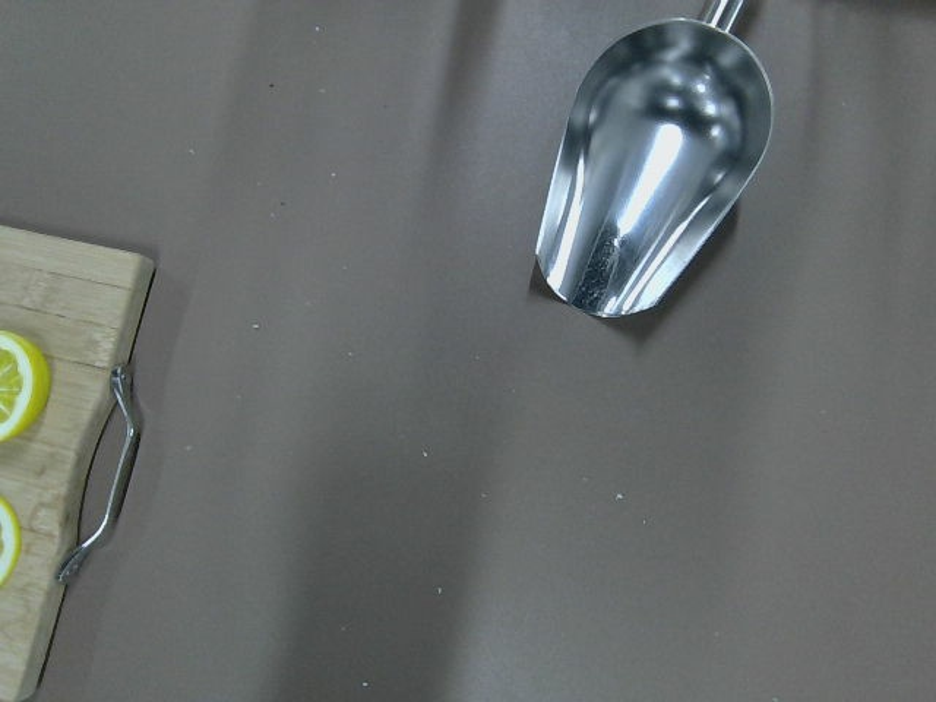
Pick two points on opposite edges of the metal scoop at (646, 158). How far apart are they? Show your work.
Physical size ≈ 15.0 cm
Edge pixels: (557, 293), (729, 34)
Size in the image = √((729 − 557)² + (293 − 34)²) = 311 px
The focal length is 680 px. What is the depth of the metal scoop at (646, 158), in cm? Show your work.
Depth = focal length × physical size / size in the image = 680 × 15.0 / 311 = 32.8 cm
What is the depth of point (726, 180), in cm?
33.9
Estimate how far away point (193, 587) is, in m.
0.358
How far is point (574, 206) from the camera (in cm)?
35.0
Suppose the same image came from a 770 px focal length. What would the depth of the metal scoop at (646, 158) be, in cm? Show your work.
Depth = focal length × physical size / size in the image = 770 × 15.0 / 311 = 37.1 cm
